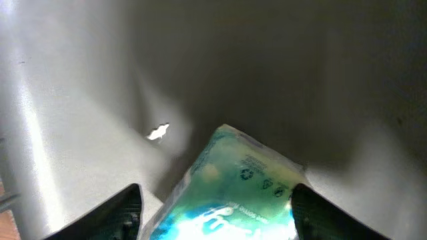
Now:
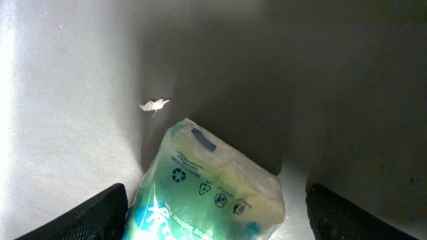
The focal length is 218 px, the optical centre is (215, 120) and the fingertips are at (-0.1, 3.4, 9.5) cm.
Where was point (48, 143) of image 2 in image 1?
[88, 193]
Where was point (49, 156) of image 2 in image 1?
[92, 202]
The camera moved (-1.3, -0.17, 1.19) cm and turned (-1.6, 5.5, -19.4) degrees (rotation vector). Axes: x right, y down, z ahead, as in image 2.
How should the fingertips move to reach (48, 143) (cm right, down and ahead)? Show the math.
Match in image 1: (88, 193)
Lens distortion: small
Corrected for the turn = (88, 193) rotated by (1.6, -5.5, 19.4) degrees = (42, 139)
Disparity in x = 42 - 48 = -6 px, too small to triangulate
Depth by eye ≈ 11.6 cm
Right of the camera = (x - centre x) × depth / focal length = (48 - 215) × 11.6 / 218 = -8.9 cm
Down from the camera = (y - centre y) × depth / focal length = (143 - 120) × 11.6 / 218 = 1.2 cm
Offset = (right, down, depth) - fingertips = (-8.9, 1.2, 11.6) - (-0.1, 3.4, 9.5) = (-8.8, -2.2, 2.1) cm
Between the fingers? no
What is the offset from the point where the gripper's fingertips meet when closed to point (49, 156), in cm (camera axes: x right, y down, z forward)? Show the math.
Match in image 1: (92, 202)
Lens distortion: small
Corrected for the turn = (92, 202) rotated by (1.6, -5.5, 19.4) degrees = (43, 149)
Disparity in y = 149 - 156 = -7 px, too small to triangulate
Depth by eye ≈ 11.8 cm
Right of the camera = (x - centre x) × depth / focal length = (49 - 215) × 11.8 / 218 = -9.0 cm
Down from the camera = (y - centre y) × depth / focal length = (156 - 120) × 11.8 / 218 = 1.9 cm
Offset = (right, down, depth) - fingertips = (-9.0, 1.9, 11.8) - (-0.1, 3.4, 9.5) = (-8.9, -1.5, 2.3) cm
Between the fingers? no
